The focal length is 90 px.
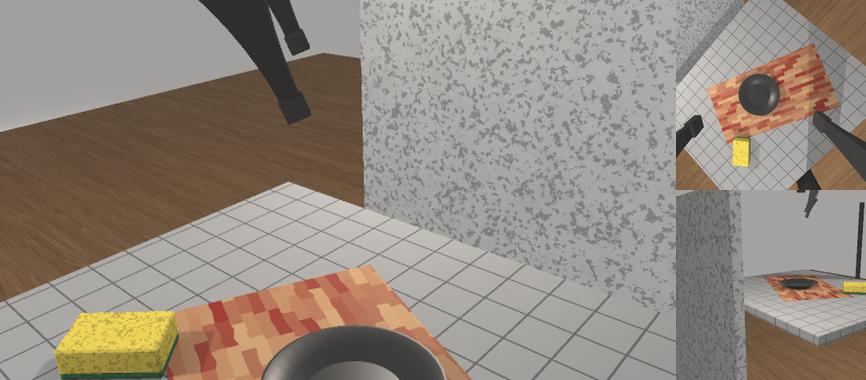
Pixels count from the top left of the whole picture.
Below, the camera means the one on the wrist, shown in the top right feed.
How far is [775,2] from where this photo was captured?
0.393 meters

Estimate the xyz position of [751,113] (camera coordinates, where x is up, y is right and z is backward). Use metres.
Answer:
(-0.073, -0.079, -0.369)

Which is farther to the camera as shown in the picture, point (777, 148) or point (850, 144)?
point (777, 148)

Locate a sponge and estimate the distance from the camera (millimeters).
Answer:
(741, 151), 354 millimeters

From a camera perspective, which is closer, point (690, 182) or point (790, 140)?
point (790, 140)

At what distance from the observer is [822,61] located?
15.48 inches

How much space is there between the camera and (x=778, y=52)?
0.392 meters

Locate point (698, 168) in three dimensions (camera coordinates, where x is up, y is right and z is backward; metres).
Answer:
(-1.120, -1.104, -1.299)

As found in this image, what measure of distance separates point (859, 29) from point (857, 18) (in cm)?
14.5

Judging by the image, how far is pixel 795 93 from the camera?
0.391 m

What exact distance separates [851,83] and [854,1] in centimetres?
163.4

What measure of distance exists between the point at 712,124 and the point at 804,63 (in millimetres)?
462

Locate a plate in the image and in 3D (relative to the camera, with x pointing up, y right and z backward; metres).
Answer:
(759, 94), at (0.001, -0.051, -0.385)

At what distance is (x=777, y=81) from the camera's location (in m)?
0.390

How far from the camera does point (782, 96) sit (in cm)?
39.0

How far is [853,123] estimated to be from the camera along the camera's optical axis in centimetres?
39.3

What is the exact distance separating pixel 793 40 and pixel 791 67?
0.108 m

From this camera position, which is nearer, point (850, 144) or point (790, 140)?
point (850, 144)

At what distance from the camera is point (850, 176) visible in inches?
51.99
